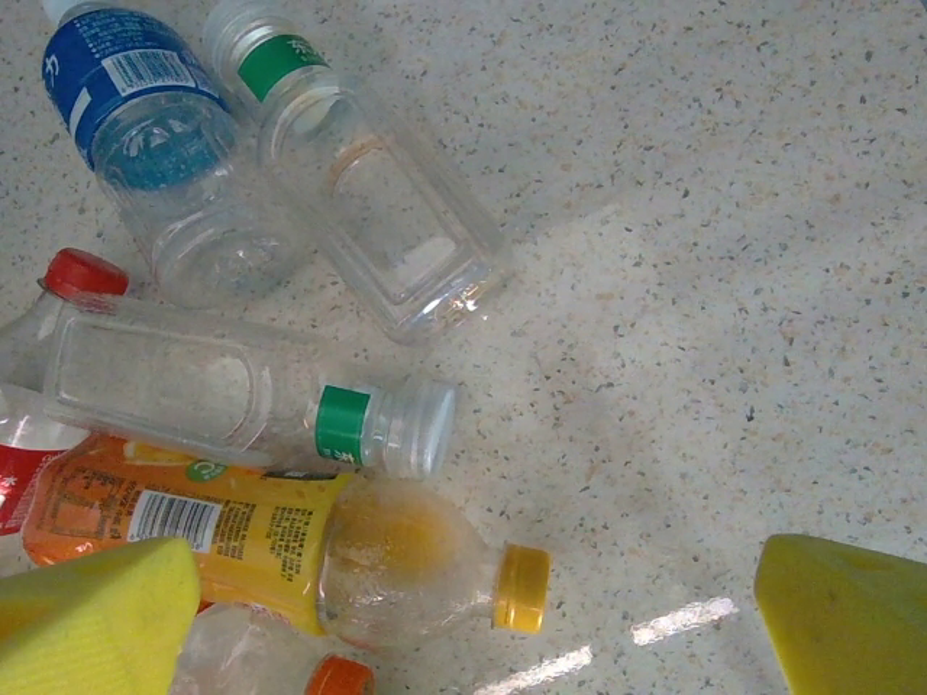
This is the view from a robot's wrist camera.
To pick up the yellow cap at column 519, row 587, how wide is it across (cm)? Leave out the unit.
1.8
Range to the blue-labelled bottle at column 149, row 123 (cm)? Leave out the unit.
22.2
longest dimension the yellow cap at column 519, row 587
Use cm. Leave out the unit.
2.9
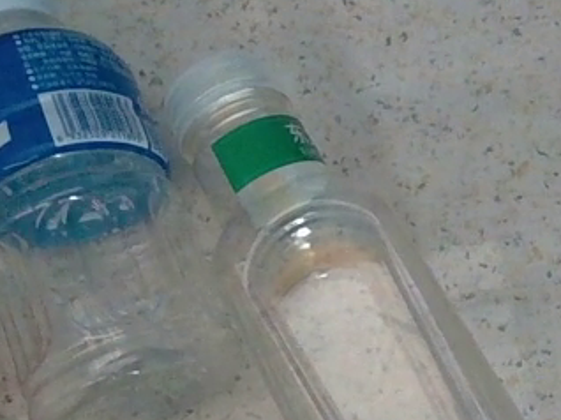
Range to the barcode at column 78, row 113 (cm)? Leave out the unit.
20.4
longest dimension the barcode at column 78, row 113
Use cm. Leave out the unit.
2.8
